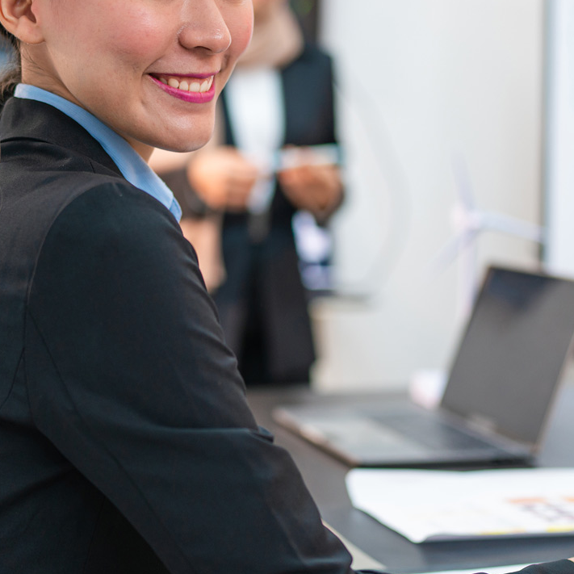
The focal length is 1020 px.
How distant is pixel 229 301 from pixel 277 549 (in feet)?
5.48

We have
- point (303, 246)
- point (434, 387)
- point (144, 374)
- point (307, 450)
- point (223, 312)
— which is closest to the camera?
point (144, 374)

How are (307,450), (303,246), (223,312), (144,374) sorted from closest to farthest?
(144,374)
(307,450)
(223,312)
(303,246)

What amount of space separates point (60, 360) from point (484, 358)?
0.96 metres

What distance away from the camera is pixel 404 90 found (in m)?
3.17

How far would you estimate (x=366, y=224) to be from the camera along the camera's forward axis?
3.18 meters

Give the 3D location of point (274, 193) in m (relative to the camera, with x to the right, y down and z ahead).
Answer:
(-0.03, -0.23, 2.50)

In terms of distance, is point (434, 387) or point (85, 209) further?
point (434, 387)

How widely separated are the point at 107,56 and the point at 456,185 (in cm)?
252

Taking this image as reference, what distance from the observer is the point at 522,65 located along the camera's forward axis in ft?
10.7

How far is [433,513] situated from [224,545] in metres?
0.54

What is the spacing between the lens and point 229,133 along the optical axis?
242 cm

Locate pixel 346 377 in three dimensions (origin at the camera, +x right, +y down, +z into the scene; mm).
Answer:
(187, 283, 3226)

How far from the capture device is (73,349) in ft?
2.26

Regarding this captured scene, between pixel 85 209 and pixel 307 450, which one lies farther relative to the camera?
pixel 307 450

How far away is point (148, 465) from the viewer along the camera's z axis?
680 millimetres

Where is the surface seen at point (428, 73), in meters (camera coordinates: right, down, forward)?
(0.44, -0.67, 3.18)

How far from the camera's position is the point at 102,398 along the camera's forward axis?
683 mm

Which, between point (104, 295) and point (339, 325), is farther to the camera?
point (339, 325)

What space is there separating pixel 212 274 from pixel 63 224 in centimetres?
177

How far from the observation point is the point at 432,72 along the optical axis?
125 inches

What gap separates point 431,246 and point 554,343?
1837mm

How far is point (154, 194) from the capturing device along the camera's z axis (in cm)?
91
